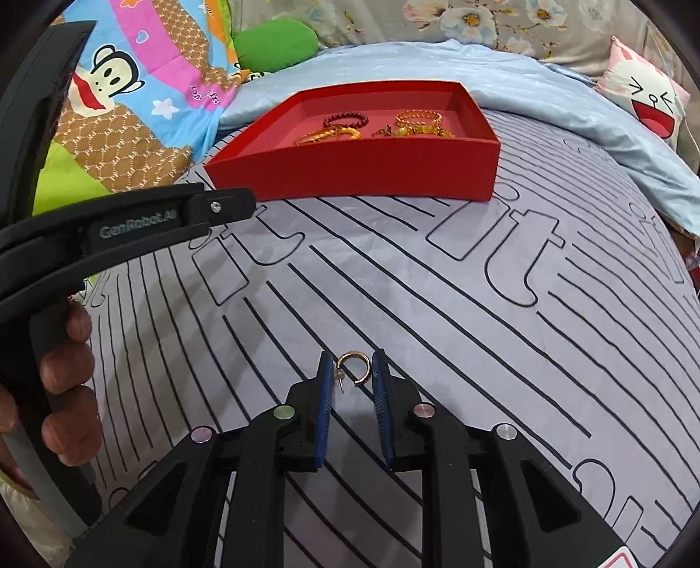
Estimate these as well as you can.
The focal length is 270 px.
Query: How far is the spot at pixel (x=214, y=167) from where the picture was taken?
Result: ~194 mm
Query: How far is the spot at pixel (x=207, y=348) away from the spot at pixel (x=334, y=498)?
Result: ~113 mm
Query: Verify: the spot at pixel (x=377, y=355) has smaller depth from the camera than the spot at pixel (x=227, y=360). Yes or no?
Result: yes
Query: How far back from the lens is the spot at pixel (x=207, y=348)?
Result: ~149 mm
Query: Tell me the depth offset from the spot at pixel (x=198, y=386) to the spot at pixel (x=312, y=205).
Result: ~72 mm
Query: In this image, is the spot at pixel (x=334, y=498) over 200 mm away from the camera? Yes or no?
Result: no
